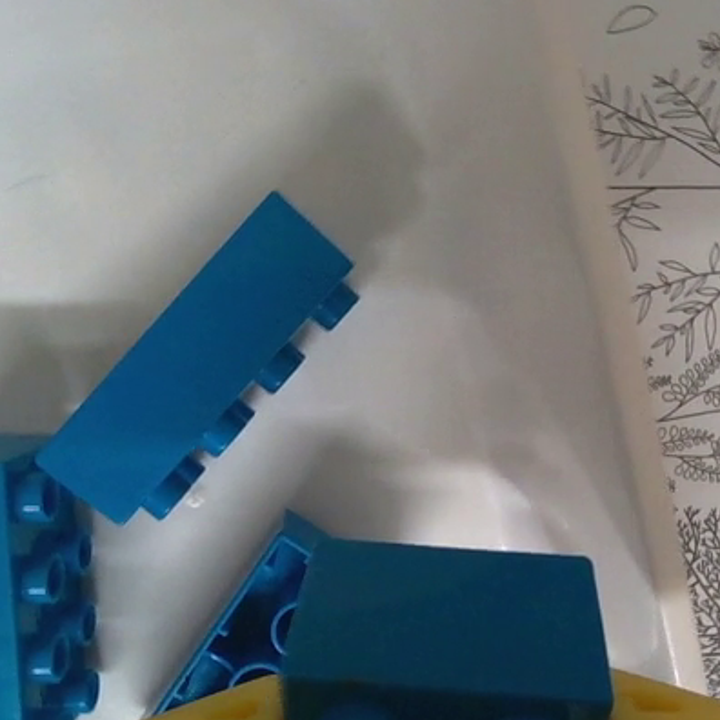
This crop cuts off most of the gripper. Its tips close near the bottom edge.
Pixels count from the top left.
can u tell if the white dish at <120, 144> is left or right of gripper Left.
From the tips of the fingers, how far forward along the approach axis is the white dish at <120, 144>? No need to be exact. 9cm.
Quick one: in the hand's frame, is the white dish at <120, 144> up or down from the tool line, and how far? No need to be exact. Up by 6cm.
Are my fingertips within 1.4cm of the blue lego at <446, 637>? Nope.
